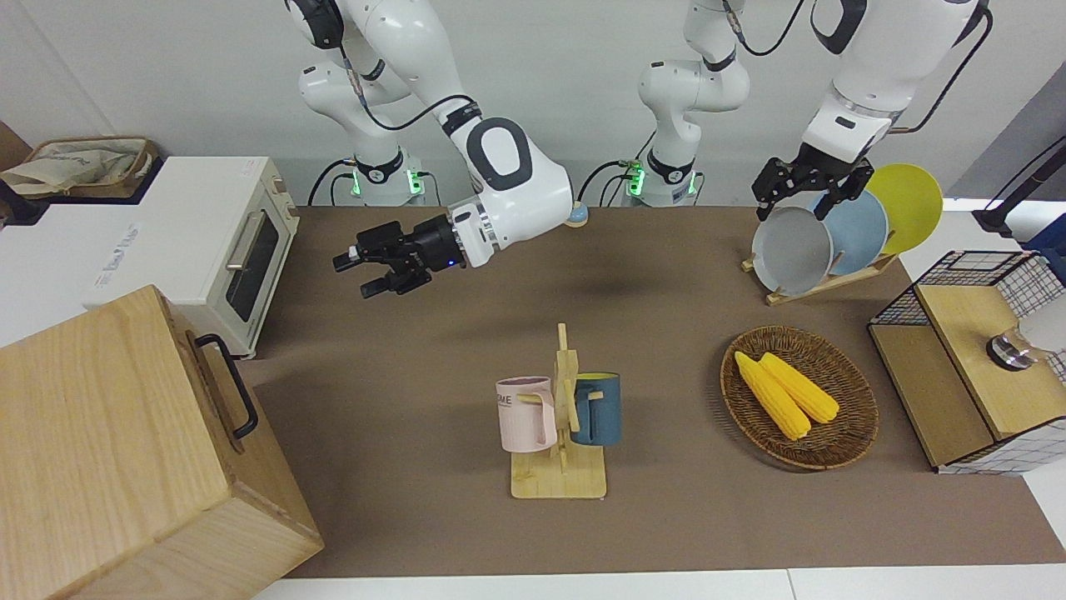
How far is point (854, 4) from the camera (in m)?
0.567
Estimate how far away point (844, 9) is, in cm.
57.8
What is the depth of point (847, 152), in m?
0.589
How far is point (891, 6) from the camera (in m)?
0.525
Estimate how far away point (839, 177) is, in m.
0.710
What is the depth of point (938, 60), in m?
0.541
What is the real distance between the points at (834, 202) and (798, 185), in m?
0.089
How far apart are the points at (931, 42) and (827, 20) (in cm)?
12.4
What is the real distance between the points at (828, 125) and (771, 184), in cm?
12.3
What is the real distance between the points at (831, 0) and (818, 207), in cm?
29.2
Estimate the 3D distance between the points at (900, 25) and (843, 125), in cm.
10.7
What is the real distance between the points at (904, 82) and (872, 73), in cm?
3.5
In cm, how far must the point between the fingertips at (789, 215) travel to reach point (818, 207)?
4.4
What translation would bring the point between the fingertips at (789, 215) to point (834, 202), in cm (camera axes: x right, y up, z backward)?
5.1, 1.3, 3.1
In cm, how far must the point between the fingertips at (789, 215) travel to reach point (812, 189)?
6.6
